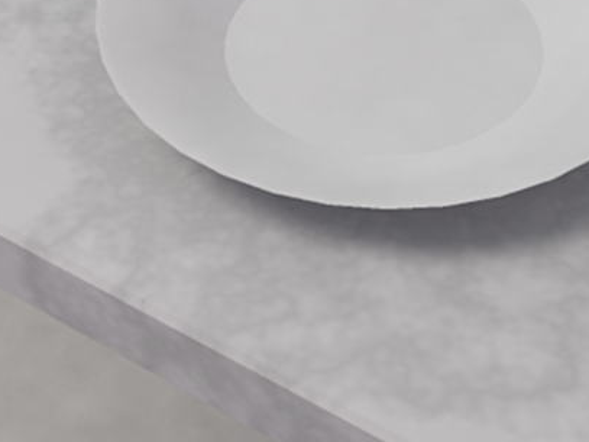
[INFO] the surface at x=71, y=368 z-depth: 136.0 cm
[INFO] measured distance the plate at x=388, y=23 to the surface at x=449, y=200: 8.9 cm
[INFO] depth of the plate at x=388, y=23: 44.2 cm
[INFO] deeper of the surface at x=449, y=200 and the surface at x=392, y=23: the surface at x=392, y=23
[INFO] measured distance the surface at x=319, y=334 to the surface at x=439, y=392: 3.2 cm
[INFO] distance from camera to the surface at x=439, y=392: 35.7 cm
